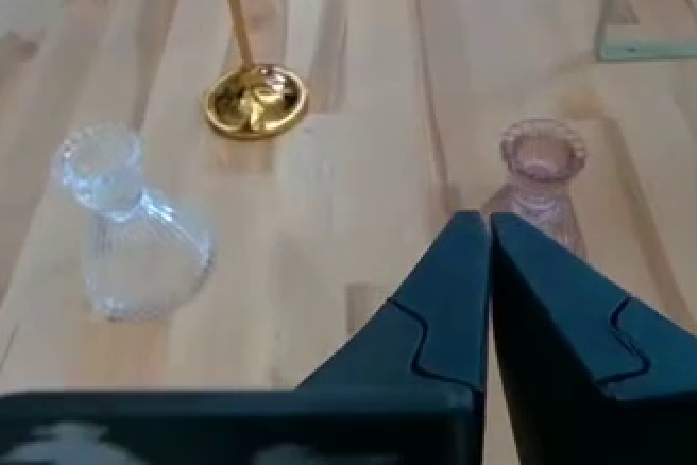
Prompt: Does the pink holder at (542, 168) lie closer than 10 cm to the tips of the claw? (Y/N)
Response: N

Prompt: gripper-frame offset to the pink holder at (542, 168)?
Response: 3.7 cm right, then 6.9 cm down, then 18.8 cm forward

